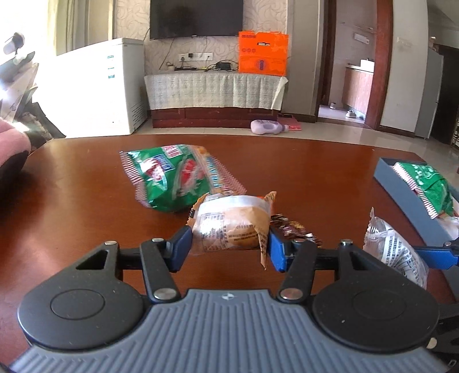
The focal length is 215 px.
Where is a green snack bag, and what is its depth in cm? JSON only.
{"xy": [175, 178], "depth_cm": 22.7}
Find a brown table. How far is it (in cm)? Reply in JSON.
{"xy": [314, 172], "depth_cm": 34.0}
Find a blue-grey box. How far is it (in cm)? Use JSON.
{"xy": [401, 198], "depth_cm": 25.2}
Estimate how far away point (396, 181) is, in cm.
26.8
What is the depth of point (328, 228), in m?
0.229
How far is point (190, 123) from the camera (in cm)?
183.5
